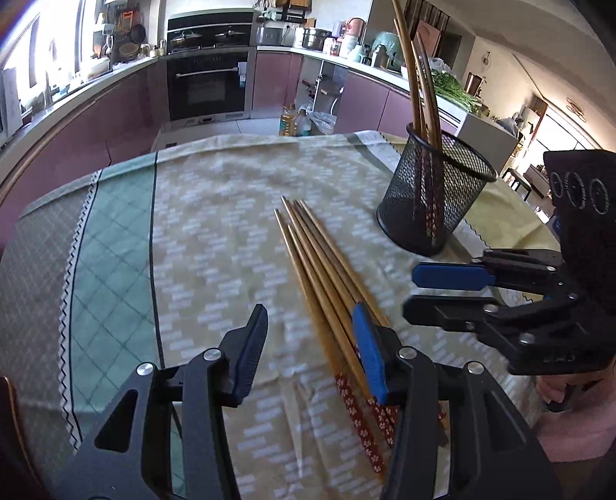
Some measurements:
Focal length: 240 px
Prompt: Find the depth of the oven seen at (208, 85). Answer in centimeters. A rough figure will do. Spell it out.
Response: One hundred sixty-six centimetres.

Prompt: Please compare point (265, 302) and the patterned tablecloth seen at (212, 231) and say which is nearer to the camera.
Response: Point (265, 302).

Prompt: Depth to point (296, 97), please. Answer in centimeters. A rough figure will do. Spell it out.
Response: One hundred eighty-five centimetres.

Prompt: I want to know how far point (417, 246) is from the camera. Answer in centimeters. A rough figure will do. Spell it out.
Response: Twenty centimetres.

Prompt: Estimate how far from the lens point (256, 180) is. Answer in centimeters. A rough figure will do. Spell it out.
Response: Twenty-three centimetres.

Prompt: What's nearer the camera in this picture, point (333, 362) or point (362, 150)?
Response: Point (333, 362).

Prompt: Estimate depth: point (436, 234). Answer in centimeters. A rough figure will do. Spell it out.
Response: Nineteen centimetres.

